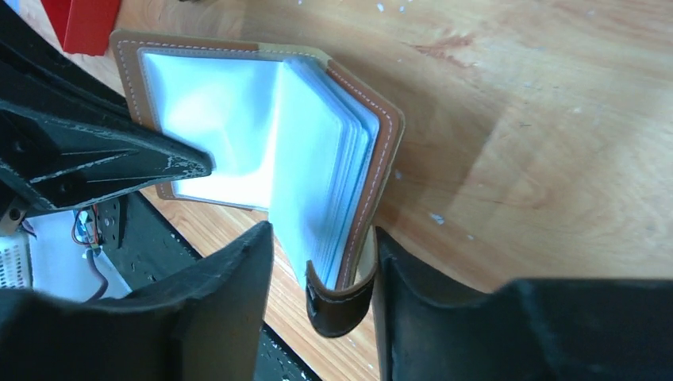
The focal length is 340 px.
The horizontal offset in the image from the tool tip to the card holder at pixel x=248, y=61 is 3 centimeters left.
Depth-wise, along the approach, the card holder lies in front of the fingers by 5 centimeters.
